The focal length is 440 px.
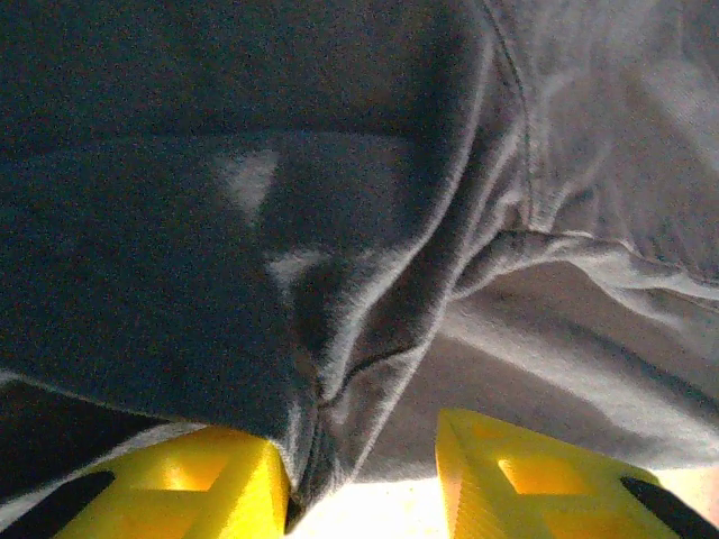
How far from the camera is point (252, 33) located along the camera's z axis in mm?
96

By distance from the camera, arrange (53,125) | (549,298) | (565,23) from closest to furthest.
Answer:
(53,125) → (565,23) → (549,298)

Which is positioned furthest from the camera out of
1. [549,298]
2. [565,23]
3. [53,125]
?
[549,298]

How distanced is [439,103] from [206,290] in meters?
0.07

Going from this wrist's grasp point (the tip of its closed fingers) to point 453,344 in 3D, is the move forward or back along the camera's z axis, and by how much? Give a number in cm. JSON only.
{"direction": "forward", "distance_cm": 5.0}

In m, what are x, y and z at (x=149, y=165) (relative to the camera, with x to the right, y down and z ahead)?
(-0.041, -0.020, 0.085)

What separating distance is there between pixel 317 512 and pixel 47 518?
104mm

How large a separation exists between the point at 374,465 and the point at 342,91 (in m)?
0.11

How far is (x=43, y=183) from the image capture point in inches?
3.15

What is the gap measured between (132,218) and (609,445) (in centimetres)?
20.8

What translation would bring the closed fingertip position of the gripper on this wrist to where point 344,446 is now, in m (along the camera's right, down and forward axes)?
(-0.005, 0.013, 0.023)

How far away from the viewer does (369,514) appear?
0.15 meters

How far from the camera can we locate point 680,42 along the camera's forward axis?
0.15m

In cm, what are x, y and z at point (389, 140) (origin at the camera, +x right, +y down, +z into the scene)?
(0.7, -3.0, 10.1)

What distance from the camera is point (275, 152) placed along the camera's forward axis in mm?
92

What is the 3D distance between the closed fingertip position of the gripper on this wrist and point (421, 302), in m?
0.03

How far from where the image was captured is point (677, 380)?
0.668 feet

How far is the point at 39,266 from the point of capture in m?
0.08

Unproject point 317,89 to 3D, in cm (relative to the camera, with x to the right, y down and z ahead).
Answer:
(-1.0, -4.2, 10.2)

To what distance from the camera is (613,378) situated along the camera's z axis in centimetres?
17.3

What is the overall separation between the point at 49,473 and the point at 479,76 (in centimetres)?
13.0

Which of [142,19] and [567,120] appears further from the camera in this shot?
[567,120]

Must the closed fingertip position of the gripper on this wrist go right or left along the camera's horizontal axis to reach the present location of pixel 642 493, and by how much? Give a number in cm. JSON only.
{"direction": "right", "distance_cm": 3.7}

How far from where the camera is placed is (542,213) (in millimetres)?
119

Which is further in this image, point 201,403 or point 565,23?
point 565,23

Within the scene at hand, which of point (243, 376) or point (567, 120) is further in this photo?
point (567, 120)

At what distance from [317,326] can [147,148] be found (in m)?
0.05
